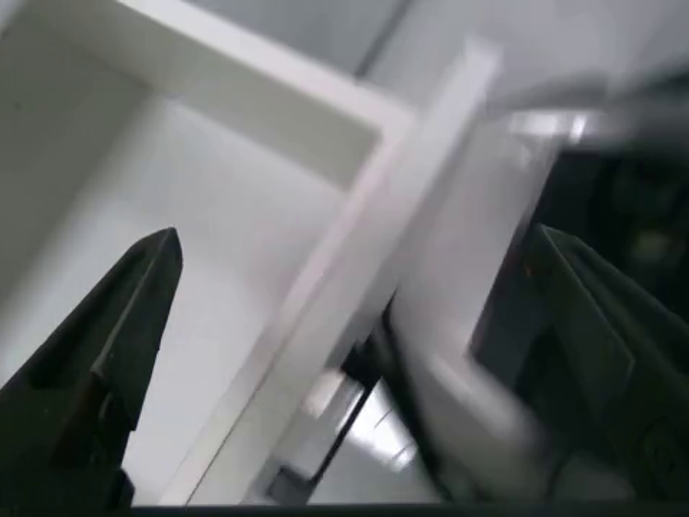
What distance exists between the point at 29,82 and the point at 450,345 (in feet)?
1.531

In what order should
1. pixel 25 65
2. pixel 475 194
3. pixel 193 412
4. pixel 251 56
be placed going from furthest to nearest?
1. pixel 475 194
2. pixel 25 65
3. pixel 193 412
4. pixel 251 56

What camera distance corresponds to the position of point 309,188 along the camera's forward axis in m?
0.362

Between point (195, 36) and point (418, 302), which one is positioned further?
point (418, 302)

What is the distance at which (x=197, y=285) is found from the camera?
35.0 centimetres

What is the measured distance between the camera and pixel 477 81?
216 mm

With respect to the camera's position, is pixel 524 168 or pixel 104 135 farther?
pixel 524 168

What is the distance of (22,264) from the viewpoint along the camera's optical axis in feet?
1.209

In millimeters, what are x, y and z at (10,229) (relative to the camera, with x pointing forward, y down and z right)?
(377, -24, -276)

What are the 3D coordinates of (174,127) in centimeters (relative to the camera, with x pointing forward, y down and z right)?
(38.0, -10.7, -14.0)

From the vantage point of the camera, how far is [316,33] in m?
0.559

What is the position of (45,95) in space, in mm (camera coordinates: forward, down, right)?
(402, -142, -263)

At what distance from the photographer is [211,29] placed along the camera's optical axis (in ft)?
0.793

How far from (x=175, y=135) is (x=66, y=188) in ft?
0.332

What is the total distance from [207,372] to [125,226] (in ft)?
0.435

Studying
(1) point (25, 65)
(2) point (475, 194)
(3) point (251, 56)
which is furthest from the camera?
(2) point (475, 194)

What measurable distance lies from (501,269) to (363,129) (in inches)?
13.48

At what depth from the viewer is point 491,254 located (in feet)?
1.717

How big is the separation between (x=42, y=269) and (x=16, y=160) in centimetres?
10.4

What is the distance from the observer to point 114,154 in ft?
1.251

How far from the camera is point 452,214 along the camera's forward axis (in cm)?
53.4

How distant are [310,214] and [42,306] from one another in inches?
8.70
